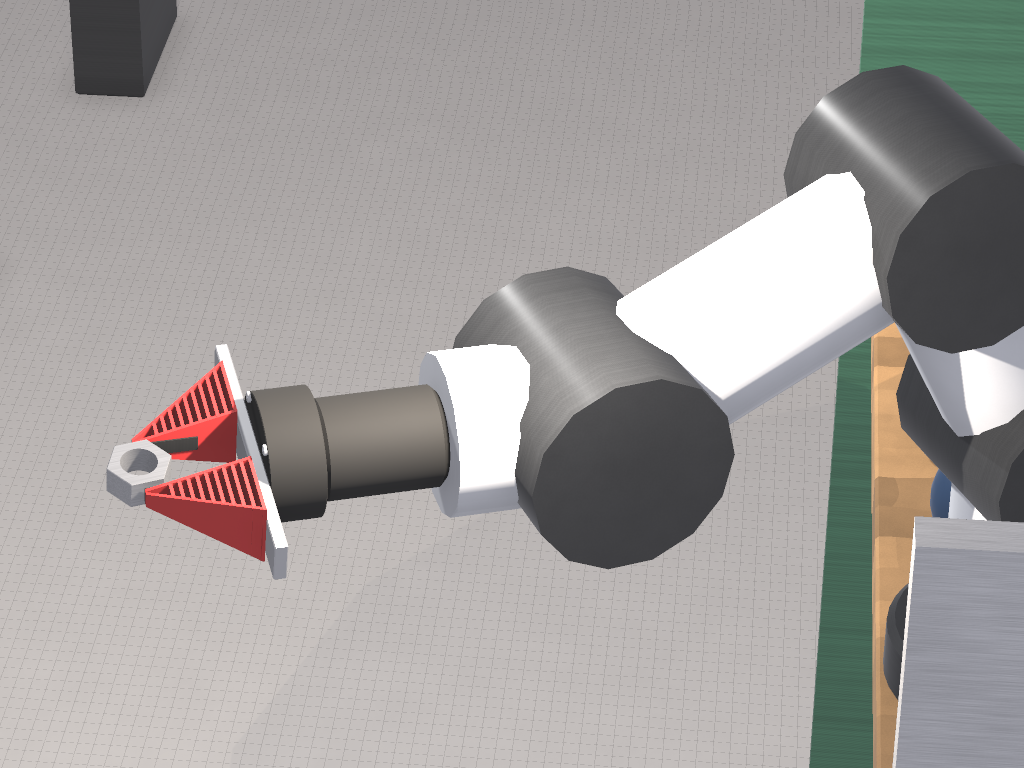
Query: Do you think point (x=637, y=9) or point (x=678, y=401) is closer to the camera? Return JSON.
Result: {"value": "point (x=678, y=401)"}
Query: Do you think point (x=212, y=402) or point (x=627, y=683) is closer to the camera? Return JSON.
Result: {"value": "point (x=212, y=402)"}
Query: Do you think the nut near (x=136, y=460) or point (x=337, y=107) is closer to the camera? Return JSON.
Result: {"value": "nut near (x=136, y=460)"}
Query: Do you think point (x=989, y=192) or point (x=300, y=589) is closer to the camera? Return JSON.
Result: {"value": "point (x=989, y=192)"}
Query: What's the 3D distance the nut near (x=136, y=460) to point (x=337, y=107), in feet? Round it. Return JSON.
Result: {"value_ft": 9}
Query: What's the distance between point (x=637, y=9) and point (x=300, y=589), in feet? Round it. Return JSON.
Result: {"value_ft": 5}
